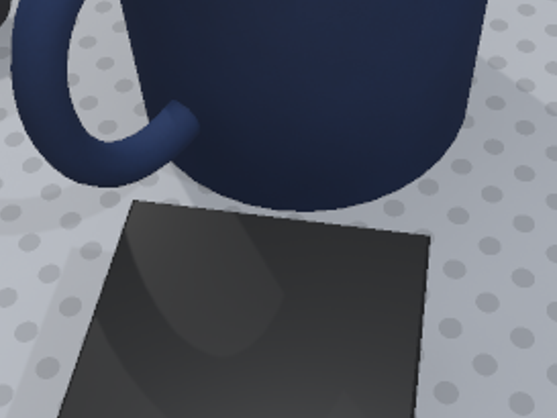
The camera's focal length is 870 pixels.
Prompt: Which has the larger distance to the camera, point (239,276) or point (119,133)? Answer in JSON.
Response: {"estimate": "point (119,133)"}

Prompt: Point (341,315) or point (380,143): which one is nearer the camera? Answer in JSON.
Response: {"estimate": "point (341,315)"}

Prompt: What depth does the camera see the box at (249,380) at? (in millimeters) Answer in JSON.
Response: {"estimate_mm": 151}

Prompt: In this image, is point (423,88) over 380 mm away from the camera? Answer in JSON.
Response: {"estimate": false}

